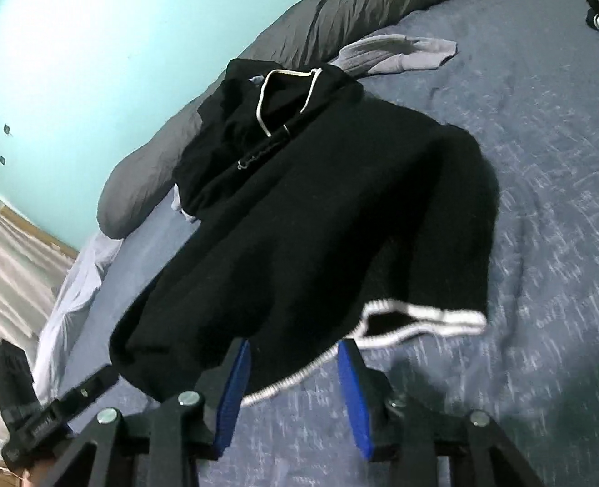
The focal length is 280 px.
[request] What depth does the camera see the spot at pixel (285, 187) at? A rough figure will do.
[reply] 23 cm
[request] Please tell me the depth of the white hem at (421, 320) as seen from the camera. A rough figure will do.
[reply] 14 cm
[request] Measure how much further back the spot at pixel (252, 195) is relative to the spot at pixel (381, 182). A rough figure will do.
[reply] 8 cm
[request] How far off is the spot at pixel (484, 305) from whoever took this picture? A rough figure will do.
[reply] 12 cm
